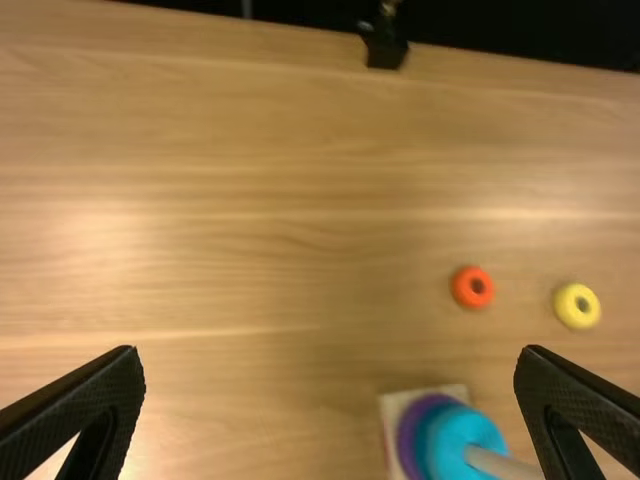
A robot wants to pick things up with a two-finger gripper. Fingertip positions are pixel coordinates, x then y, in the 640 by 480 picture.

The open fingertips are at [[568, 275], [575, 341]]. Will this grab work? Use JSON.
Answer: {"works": true}

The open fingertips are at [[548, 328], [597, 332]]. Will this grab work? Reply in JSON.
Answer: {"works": false, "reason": "slips"}

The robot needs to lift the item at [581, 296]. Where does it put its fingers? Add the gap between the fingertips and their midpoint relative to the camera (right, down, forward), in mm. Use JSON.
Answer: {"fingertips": [[560, 277], [580, 337]], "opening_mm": 67, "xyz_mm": [274, 77, 431]}

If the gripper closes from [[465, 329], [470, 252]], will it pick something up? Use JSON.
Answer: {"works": true}

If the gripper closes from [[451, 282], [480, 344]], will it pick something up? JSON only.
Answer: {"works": false, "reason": "finger_hits_object"}

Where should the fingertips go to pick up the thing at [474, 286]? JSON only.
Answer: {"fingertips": [[456, 261], [478, 318]]}

